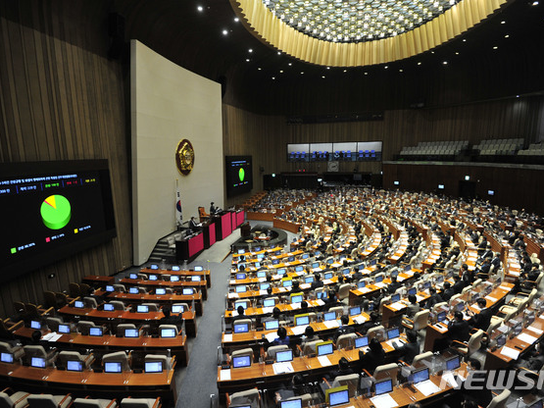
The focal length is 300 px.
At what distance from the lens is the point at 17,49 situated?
9757 millimetres

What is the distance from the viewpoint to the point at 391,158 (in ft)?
113

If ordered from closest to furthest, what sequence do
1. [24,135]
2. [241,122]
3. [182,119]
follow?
1. [24,135]
2. [182,119]
3. [241,122]

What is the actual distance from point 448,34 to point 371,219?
1286 centimetres

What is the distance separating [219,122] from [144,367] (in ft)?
63.2

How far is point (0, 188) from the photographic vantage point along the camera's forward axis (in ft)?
29.7

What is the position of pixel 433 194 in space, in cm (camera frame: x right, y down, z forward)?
(1501, -86, 2819)

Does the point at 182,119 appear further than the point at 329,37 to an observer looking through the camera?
No

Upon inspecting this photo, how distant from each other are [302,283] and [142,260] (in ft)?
29.3

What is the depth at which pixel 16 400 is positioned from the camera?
566 centimetres

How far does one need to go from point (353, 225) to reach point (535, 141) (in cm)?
1734

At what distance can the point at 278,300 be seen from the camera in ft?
29.8

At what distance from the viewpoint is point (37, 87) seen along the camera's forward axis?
34.1ft

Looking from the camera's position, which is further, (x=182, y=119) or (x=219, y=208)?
(x=219, y=208)

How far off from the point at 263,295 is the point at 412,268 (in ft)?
19.4

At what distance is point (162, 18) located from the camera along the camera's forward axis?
1526 cm

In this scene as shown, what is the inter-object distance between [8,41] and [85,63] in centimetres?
283

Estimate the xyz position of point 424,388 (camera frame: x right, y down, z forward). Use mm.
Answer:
(2716, 3282, 5397)

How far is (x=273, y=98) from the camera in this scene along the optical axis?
35.3 metres

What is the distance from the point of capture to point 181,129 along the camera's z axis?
60.5ft

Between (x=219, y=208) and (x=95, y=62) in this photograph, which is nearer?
(x=95, y=62)

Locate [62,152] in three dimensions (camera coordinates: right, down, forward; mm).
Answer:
(-7750, -1899, 11256)

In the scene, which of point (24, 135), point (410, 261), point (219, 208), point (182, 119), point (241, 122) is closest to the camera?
point (24, 135)
